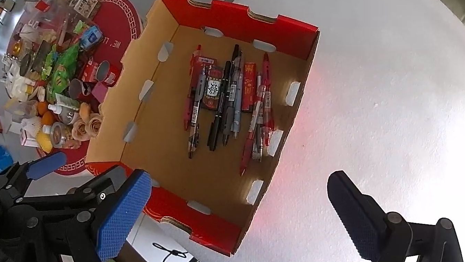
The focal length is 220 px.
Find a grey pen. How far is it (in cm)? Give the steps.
Position in the image: (240, 74)
Endpoints: (235, 138), (241, 52)
Size in the image = √((241 − 235)² + (138 − 52)²) = 86 px
Physical size ≈ 13.4 cm
Depth = focal length × physical size / size in the image = 220 × 13.4 / 86 = 34.3 cm
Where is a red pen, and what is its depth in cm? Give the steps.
Position in the image: (248, 147)
Endpoints: (242, 174), (262, 84)
Size in the image = √((262 − 242)² + (174 − 84)²) = 92 px
Physical size ≈ 13.5 cm
Depth = focal length × physical size / size in the image = 220 × 13.5 / 92 = 32.3 cm
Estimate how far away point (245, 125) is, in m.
0.32
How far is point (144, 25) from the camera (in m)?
0.29
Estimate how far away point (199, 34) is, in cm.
35.6
